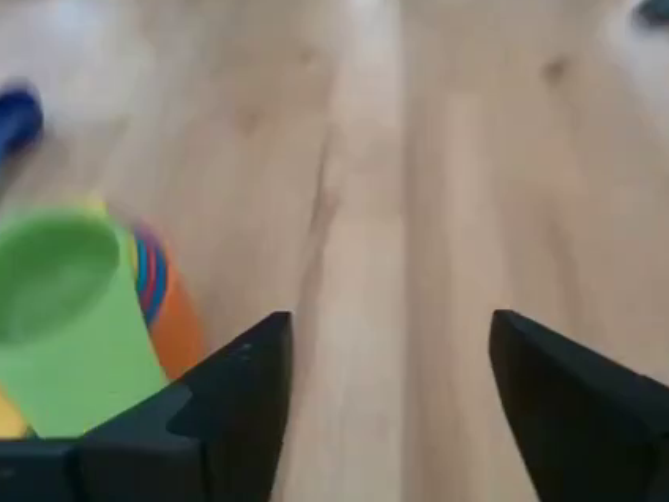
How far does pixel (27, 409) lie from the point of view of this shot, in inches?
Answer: Approximately 6.1 in
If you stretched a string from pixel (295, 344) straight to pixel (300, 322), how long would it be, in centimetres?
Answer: Approximately 1.2 cm
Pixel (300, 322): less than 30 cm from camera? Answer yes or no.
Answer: Yes
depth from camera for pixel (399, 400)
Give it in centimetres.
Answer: Approximately 20.5 cm
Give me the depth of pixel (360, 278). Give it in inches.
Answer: Approximately 9.7 in
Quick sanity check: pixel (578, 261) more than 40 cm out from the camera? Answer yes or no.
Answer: No
